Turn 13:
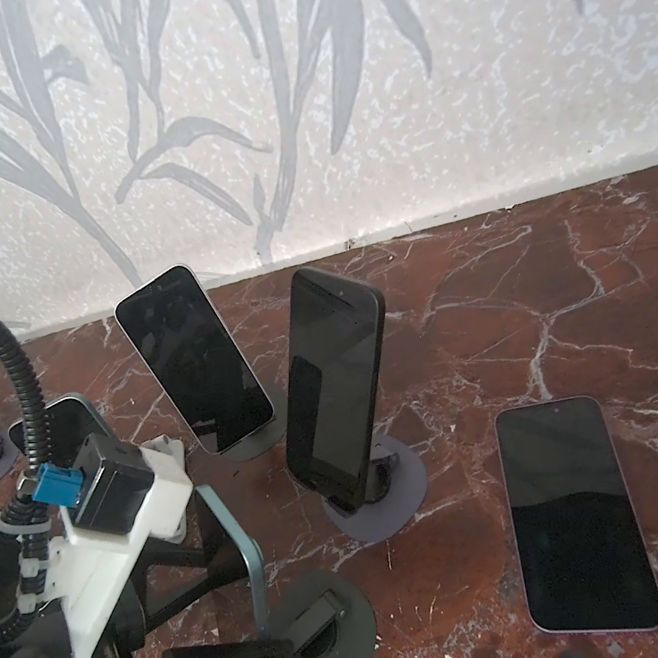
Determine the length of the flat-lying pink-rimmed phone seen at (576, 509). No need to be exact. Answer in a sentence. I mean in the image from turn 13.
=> A ruler laid along the flat-lying pink-rimmed phone seen at (576, 509) would read about 144 mm.
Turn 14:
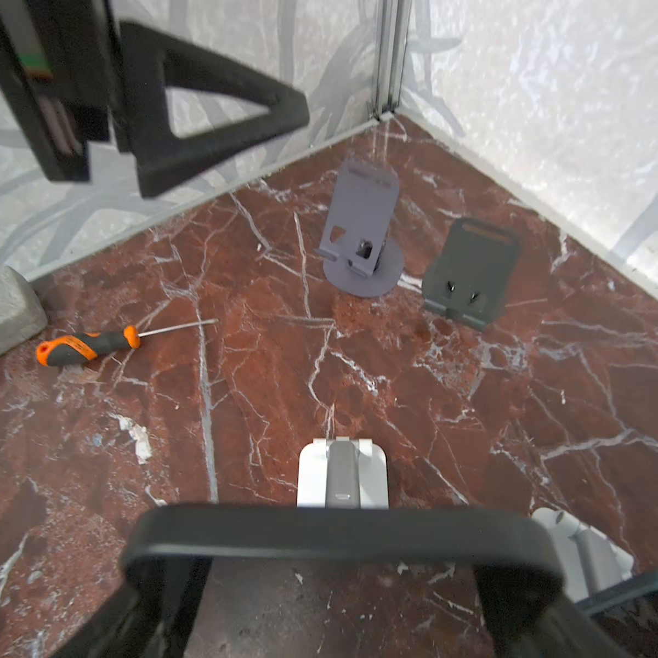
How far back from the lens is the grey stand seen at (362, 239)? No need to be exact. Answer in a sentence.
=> The camera's distance to the grey stand seen at (362, 239) comes out to 336 mm.
